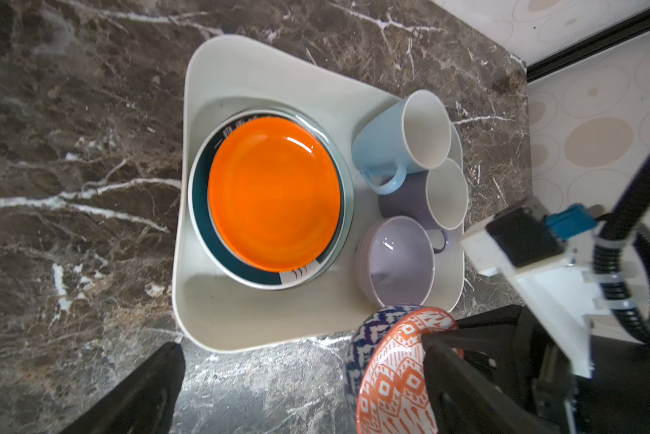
Where does the blue mug @ (x=379, y=139) sit laterally compared with the fingertips? -> 9.6 cm right
What side-to-side motion aligns the claw with the lavender mug @ (x=402, y=204)? -> 13.7 cm right
Which of the lavender bowl @ (x=399, y=260) and the smooth off-white plastic bin @ (x=221, y=314) is closer to the fingertips of the robot arm? -> the smooth off-white plastic bin
Before grasping the dark-rimmed plate @ (x=201, y=196), what lateral and vertical alignment move is needed? -> 9.2 cm left, then 0.3 cm up
how far is the hand from the glossy orange plate @ (x=274, y=193) at the finger tips -> 19.0 cm
How deep is the blue mug @ (x=379, y=139) relative to the fingertips, in the gripper's pointing direction? -> 23.8 cm
In the end effector's frame, what's the up/down move from the current aim to the blue mug @ (x=379, y=139)? -> 3.5 cm up
